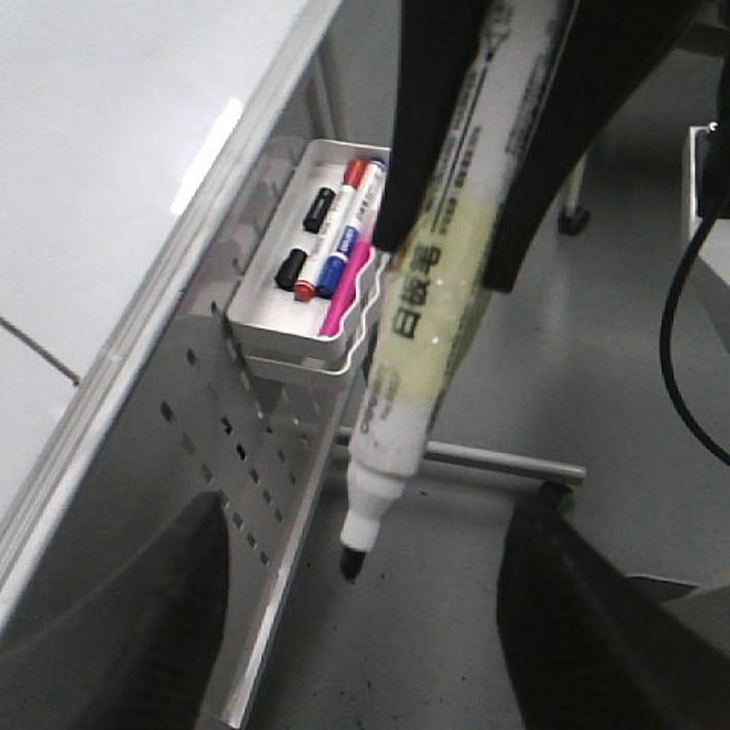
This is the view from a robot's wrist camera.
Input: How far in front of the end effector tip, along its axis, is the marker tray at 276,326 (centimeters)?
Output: 40.6 centimeters
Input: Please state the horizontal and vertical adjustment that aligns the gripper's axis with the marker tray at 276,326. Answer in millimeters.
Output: left 58 millimeters, down 110 millimeters
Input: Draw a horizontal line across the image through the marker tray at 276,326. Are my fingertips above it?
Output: no
